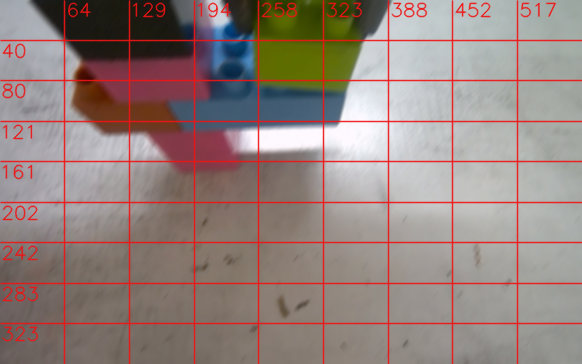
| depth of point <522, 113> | 16.9 cm |
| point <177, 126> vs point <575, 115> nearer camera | Point <177, 126> |
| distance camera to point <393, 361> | 12.9 cm |
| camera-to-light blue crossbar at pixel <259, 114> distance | 11.8 cm |
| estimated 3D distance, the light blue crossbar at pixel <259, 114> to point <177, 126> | 3.4 cm |
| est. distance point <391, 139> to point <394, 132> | 0.5 cm |
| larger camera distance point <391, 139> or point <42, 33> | Point <42, 33> |
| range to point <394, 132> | 16.6 cm |
